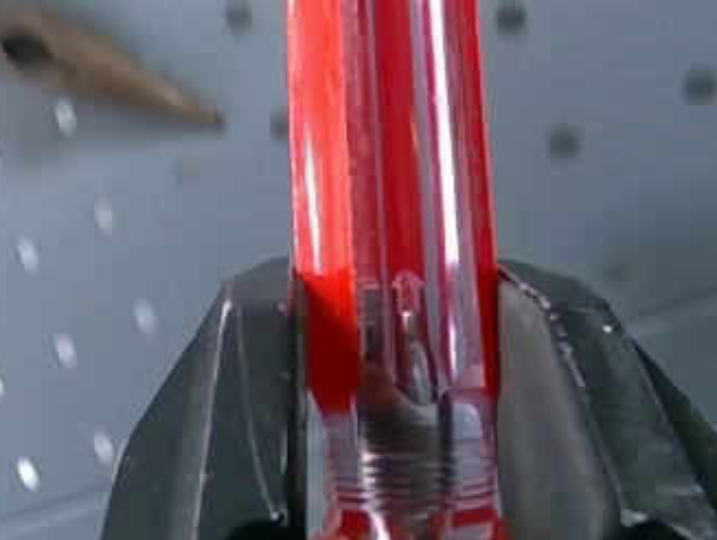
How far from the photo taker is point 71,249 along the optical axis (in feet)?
0.675

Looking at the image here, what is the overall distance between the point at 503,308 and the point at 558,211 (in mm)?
83

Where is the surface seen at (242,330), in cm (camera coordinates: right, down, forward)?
(-1.1, 0.6, 8.2)

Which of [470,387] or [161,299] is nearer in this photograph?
[470,387]

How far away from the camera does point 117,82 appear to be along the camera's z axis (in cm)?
18.4

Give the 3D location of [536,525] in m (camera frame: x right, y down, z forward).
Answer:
(0.016, 0.023, 0.081)

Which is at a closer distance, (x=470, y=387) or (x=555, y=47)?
(x=470, y=387)

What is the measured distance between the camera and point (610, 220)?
0.171 metres

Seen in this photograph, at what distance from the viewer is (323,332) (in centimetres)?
9.7

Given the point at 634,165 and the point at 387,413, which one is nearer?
the point at 387,413

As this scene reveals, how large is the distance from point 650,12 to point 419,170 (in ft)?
0.292

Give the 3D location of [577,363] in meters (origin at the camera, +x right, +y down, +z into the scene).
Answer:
(0.019, 0.008, 0.077)

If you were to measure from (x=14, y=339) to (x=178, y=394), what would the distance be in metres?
0.158

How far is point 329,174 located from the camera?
3.86 inches

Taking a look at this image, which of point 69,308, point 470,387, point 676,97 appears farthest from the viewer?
point 69,308

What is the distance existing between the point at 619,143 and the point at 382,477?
0.323ft

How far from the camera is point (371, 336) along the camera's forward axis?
0.096m

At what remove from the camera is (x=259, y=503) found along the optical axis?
6.4cm

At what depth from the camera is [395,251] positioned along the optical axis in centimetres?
9.5

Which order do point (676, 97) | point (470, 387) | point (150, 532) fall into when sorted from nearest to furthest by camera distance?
point (150, 532), point (470, 387), point (676, 97)

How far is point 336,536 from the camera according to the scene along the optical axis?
0.098m
